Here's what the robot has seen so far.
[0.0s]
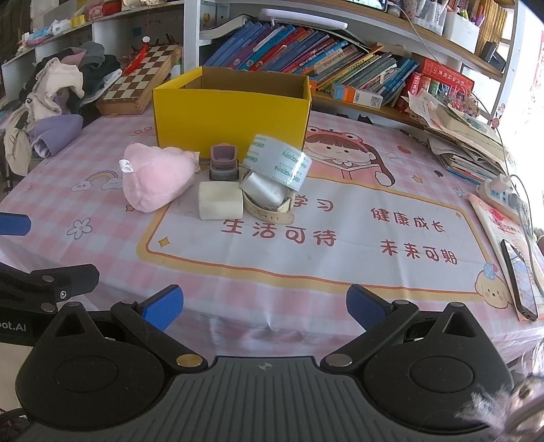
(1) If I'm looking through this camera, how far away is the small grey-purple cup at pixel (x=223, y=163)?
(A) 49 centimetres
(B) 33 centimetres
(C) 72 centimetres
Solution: B
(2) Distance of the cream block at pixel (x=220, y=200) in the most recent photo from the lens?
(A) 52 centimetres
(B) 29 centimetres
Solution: B
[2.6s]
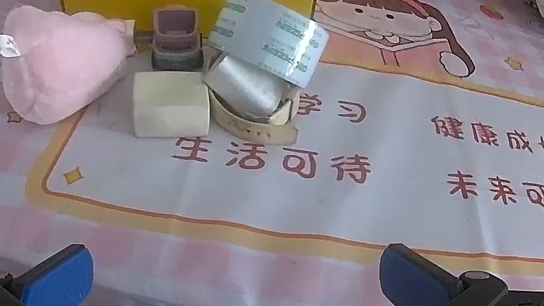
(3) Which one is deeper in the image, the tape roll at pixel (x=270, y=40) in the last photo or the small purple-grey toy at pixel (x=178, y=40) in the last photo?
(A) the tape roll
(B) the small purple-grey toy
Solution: B
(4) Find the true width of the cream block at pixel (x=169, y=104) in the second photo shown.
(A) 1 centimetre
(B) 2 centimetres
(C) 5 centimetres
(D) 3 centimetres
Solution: C
